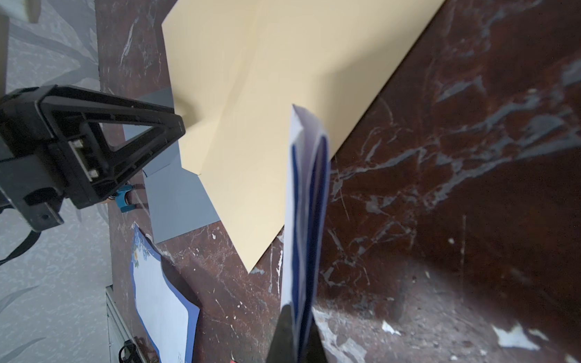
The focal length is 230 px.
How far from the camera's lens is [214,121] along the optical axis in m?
0.217

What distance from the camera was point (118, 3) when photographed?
393mm

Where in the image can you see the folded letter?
[306, 202]

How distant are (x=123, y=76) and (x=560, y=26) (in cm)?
51.1

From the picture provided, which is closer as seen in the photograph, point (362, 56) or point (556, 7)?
point (556, 7)

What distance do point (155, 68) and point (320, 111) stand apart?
0.274 meters

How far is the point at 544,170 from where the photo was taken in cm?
7.9

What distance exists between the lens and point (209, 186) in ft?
0.756

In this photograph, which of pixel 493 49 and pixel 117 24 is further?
pixel 117 24

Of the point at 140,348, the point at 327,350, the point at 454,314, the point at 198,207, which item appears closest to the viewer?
the point at 454,314

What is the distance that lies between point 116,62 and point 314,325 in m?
0.537

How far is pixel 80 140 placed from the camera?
15.9 centimetres

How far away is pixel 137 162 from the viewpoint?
19.4 centimetres

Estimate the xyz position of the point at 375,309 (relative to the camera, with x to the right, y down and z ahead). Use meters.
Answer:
(0.046, 0.064, 0.125)

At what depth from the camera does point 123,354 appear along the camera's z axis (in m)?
0.500

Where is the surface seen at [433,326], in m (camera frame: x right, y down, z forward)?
(0.066, 0.062, 0.106)

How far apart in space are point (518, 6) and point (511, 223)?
0.238ft

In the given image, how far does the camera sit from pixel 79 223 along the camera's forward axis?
595 millimetres
